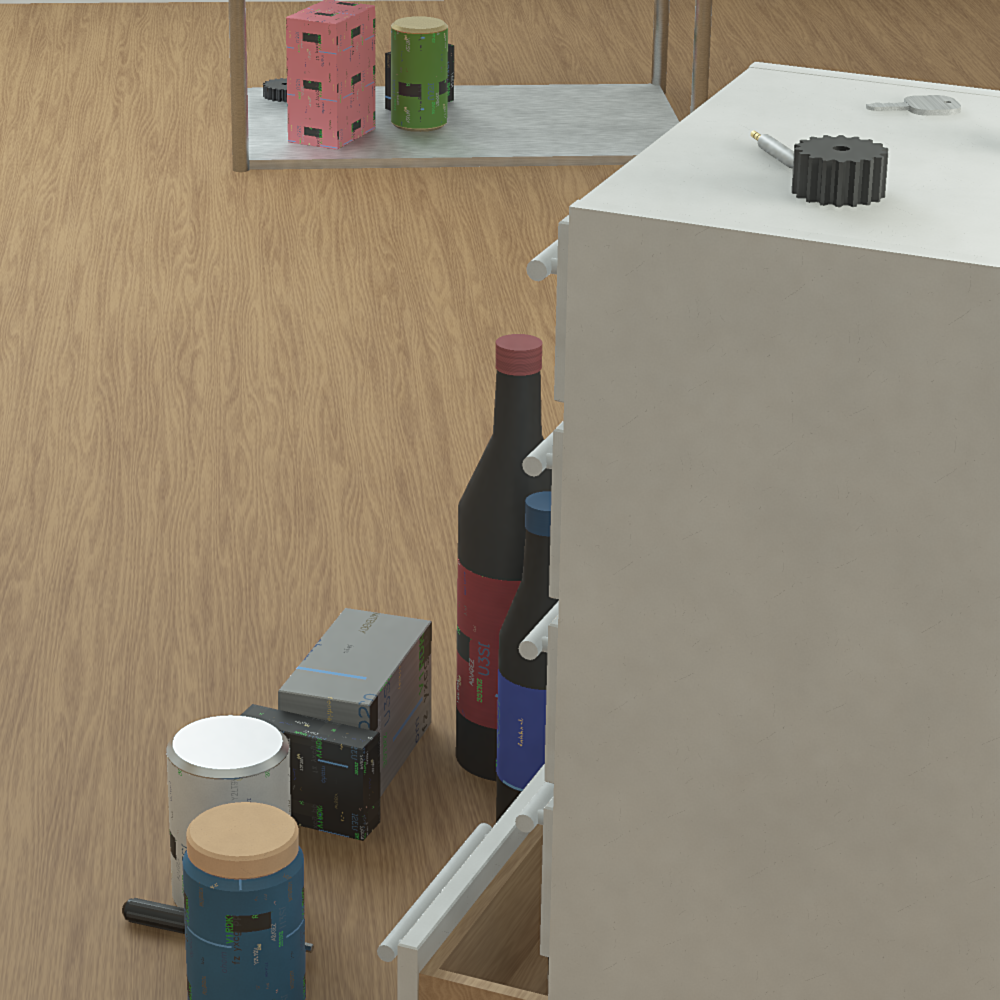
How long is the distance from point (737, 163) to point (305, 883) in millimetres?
615

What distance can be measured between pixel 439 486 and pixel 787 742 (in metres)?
0.998

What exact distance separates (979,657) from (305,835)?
0.636m

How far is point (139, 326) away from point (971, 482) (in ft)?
4.952

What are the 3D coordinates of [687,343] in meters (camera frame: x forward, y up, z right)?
(1.249, 0.072, 0.086)

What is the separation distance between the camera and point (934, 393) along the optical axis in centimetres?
121.1

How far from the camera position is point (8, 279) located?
2.731m

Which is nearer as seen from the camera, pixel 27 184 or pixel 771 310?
pixel 771 310

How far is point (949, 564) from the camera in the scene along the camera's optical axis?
1.240m

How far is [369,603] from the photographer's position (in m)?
2.076

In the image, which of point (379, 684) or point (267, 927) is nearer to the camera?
point (267, 927)

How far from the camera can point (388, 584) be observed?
2107 millimetres

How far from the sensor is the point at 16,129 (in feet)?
10.527

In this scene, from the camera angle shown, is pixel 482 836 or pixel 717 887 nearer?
pixel 717 887

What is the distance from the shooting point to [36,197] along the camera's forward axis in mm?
2974

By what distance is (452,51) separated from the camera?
3.280 meters

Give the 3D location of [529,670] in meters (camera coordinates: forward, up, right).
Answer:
(1.705, -0.106, 0.018)
